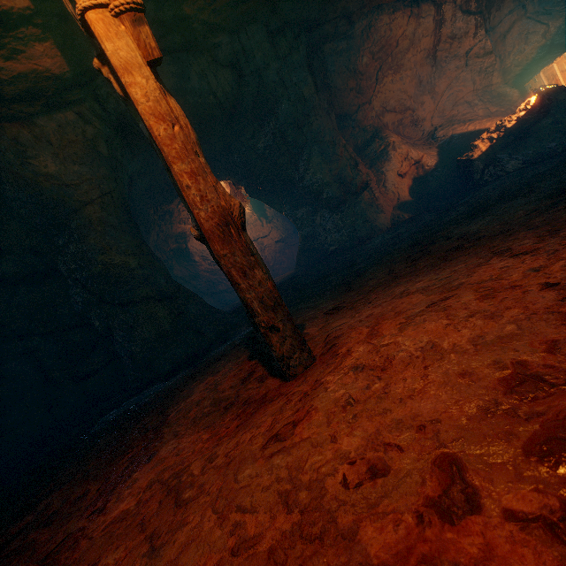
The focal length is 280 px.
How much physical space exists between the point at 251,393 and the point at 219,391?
1.62 ft

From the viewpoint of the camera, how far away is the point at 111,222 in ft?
17.9

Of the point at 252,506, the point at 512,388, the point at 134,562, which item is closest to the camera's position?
the point at 512,388

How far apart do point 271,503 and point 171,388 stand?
3.17m

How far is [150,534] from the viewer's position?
1.30 meters

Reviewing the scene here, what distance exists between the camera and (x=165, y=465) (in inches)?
75.5

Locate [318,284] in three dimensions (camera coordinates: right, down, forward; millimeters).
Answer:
(766, 28, 6051)

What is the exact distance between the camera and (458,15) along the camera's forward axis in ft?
26.7

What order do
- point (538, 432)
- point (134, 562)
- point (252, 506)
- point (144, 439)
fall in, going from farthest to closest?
point (144, 439), point (134, 562), point (252, 506), point (538, 432)

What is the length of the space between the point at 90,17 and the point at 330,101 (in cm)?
777

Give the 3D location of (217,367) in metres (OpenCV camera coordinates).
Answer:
(-0.81, 1.06, 3.54)

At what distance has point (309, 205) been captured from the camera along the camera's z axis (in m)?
9.69

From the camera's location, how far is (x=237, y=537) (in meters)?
0.98

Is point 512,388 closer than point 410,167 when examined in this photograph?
Yes

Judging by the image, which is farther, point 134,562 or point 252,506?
point 134,562

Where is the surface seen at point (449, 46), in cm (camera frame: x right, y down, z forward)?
(518, -735, 879)

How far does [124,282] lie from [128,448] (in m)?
3.61

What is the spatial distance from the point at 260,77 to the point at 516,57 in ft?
28.6

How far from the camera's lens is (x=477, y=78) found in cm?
934

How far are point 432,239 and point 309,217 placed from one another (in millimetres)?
6385

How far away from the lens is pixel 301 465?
1.14 meters

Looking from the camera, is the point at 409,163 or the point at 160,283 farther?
the point at 409,163

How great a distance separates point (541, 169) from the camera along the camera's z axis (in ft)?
14.9
